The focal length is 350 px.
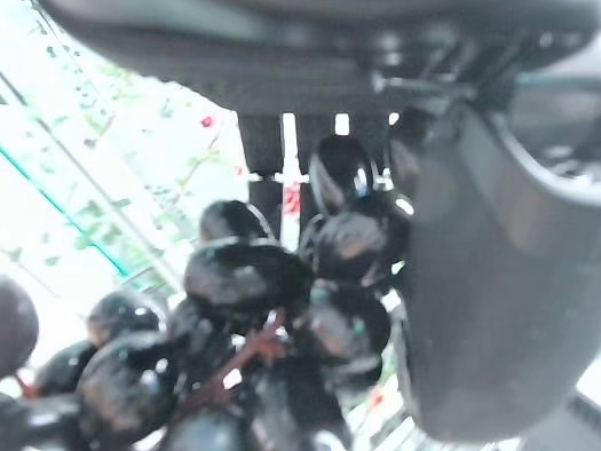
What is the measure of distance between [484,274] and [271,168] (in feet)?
0.304

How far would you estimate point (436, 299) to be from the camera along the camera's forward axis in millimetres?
65

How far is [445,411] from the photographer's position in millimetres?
73

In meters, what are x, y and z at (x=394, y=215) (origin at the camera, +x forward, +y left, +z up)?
(0.081, -0.022, 0.003)

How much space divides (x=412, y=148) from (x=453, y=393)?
0.052 metres

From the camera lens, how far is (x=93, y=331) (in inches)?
4.32

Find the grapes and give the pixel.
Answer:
(229, 361)

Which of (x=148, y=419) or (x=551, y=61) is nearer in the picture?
(x=551, y=61)

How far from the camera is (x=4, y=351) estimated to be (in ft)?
0.337

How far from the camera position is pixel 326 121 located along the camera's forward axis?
0.391 ft

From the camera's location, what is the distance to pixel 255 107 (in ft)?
0.286

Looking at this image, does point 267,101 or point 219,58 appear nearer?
point 219,58

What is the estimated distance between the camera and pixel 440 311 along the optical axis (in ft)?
0.215

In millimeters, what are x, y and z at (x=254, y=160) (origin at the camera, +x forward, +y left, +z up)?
(131, 17, 24)

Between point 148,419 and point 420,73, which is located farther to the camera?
point 148,419

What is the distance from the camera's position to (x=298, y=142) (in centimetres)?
12.4

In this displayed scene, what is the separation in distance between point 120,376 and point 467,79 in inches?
3.66

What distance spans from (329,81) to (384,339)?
6.5 centimetres
